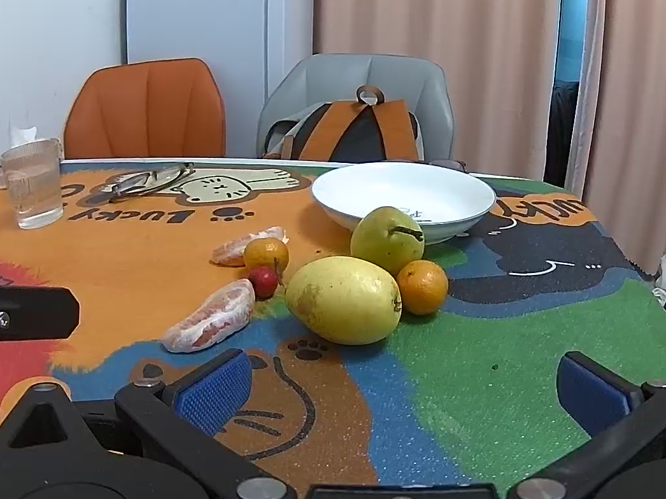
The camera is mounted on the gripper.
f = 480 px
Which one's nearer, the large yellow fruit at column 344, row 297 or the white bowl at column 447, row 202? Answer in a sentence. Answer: When the large yellow fruit at column 344, row 297 and the white bowl at column 447, row 202 are compared by distance to the camera, the closer is the large yellow fruit.
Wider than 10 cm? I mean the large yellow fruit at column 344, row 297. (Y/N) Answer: N
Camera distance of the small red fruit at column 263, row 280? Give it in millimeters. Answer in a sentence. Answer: The camera is separated from the small red fruit at column 263, row 280 by 373 mm.
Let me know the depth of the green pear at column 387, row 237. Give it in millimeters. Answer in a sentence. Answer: The green pear at column 387, row 237 lies at roughly 361 mm from the camera.
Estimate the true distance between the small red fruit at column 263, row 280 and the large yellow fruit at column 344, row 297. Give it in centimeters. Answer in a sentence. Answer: The estimated distance from the large yellow fruit at column 344, row 297 to the small red fruit at column 263, row 280 is 10.5 cm.
